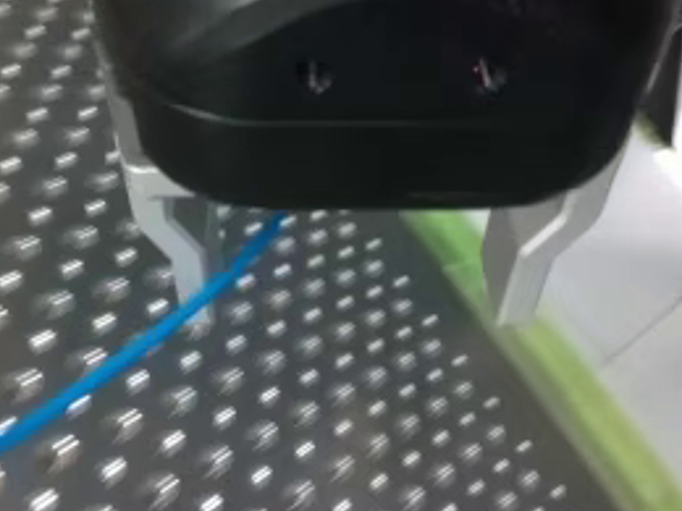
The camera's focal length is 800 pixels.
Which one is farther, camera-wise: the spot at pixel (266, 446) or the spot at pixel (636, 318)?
The spot at pixel (636, 318), by depth.
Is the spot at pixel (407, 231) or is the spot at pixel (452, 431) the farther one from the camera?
The spot at pixel (407, 231).
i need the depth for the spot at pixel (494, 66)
About 0.079 metres.
